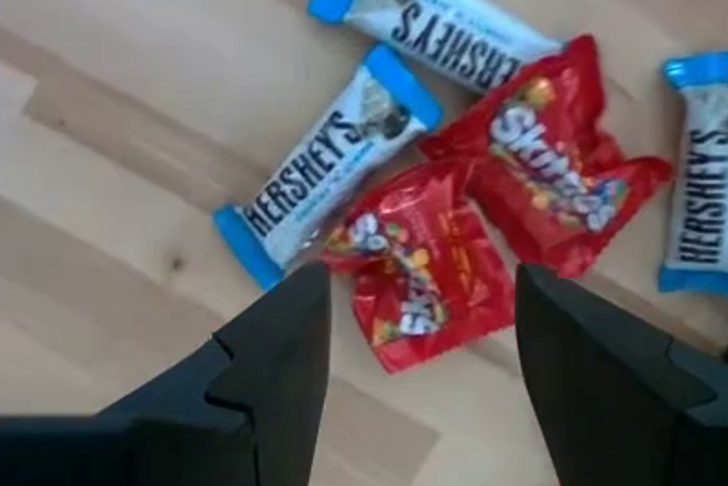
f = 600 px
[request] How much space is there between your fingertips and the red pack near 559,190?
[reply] 0.112 m in a straight line.
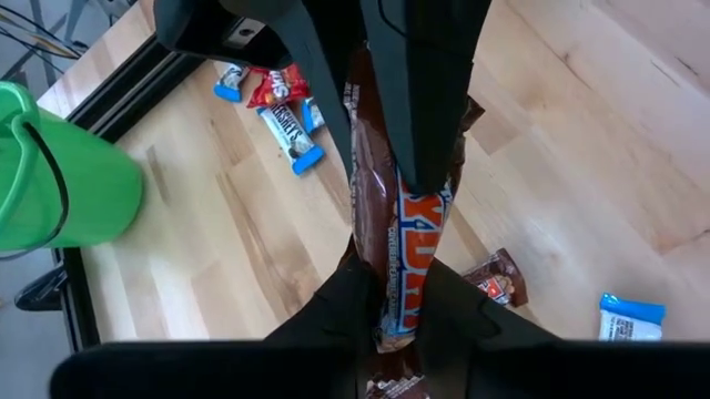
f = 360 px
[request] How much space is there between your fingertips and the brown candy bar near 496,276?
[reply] 0.169 m in a straight line.
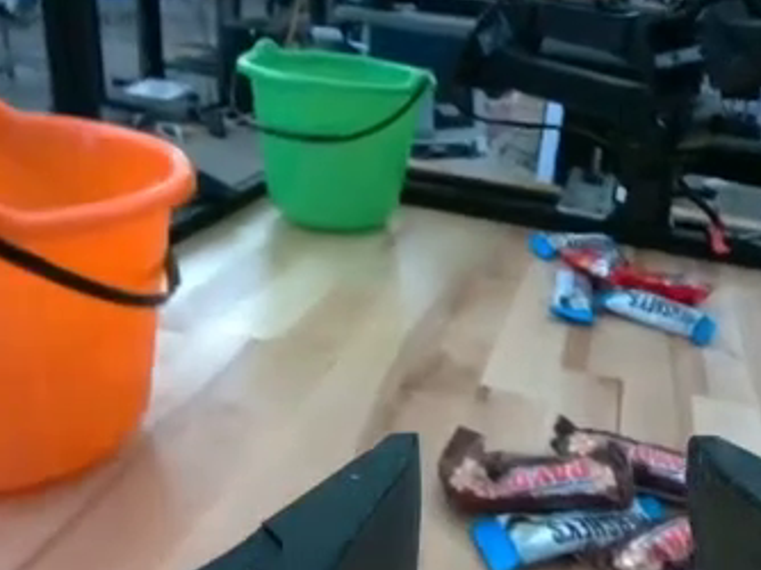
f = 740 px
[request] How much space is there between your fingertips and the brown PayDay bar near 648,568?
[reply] 0.214 m in a straight line.
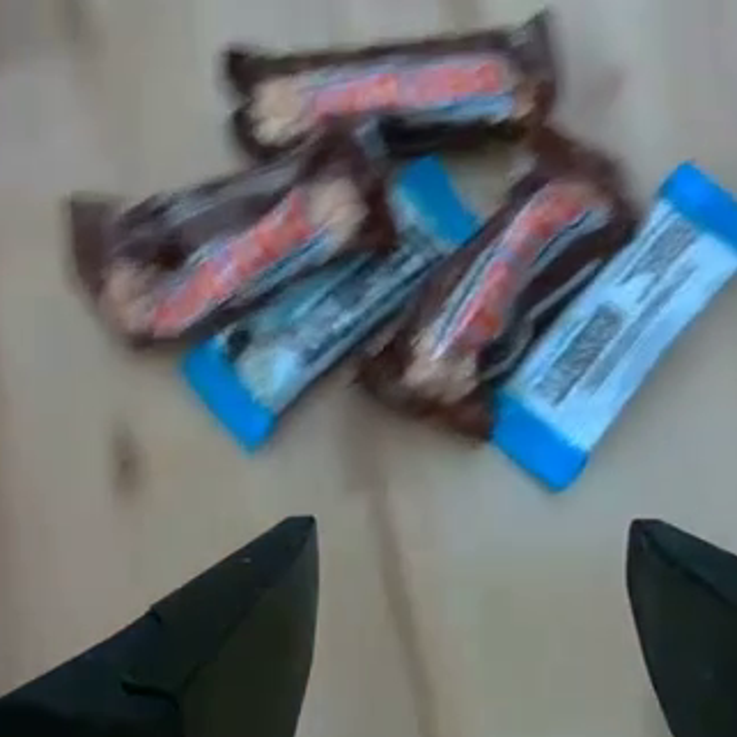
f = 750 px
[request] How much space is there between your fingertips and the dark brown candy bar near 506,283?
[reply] 0.105 m in a straight line.
